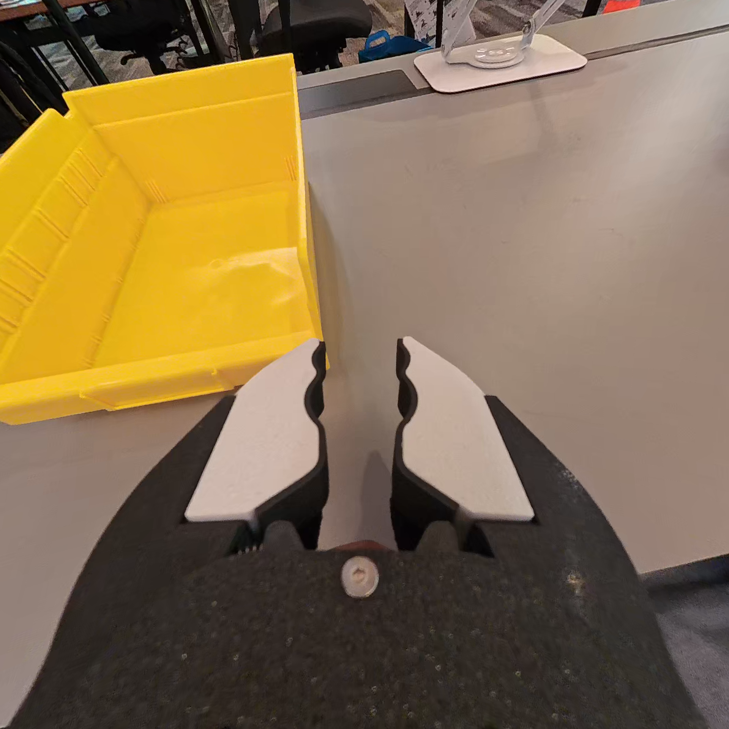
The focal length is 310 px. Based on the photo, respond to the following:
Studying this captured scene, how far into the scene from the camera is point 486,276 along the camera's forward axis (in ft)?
0.831

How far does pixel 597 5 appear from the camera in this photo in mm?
1939

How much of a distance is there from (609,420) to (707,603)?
14.2cm

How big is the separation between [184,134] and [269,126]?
84mm

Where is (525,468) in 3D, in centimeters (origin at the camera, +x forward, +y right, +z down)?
(7.1, 3.7, 2.4)

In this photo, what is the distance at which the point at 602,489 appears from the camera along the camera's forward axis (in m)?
0.165

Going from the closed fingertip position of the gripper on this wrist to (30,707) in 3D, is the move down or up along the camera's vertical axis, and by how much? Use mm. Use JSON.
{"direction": "down", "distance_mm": 55}

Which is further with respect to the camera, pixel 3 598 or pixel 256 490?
pixel 3 598

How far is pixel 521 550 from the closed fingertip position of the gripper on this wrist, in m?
0.102

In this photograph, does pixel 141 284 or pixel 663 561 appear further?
pixel 141 284

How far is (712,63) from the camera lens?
40.8 cm

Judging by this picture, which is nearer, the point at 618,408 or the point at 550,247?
the point at 618,408

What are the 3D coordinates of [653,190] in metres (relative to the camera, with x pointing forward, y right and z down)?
(0.287, 0.272, -0.164)

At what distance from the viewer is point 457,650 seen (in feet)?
0.136

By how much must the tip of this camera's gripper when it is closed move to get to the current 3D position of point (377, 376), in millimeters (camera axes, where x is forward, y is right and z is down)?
(72, 10, 18)

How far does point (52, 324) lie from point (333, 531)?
0.244 metres

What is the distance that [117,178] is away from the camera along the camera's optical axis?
30.7 cm

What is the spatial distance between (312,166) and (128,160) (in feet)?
0.630

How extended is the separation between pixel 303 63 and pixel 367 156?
1390 millimetres

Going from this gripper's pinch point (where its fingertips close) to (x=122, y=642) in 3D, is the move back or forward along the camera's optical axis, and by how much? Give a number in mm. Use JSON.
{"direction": "back", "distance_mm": 101}

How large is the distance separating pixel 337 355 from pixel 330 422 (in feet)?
0.170

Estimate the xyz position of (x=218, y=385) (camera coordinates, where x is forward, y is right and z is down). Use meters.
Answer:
(0.186, -0.089, 0.013)

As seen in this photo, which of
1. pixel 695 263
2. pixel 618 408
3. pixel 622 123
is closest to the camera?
pixel 618 408

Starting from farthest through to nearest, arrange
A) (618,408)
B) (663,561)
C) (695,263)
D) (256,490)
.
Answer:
1. (695,263)
2. (618,408)
3. (663,561)
4. (256,490)

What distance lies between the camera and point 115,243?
29.0cm

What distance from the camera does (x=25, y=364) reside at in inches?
7.76

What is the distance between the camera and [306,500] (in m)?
0.070
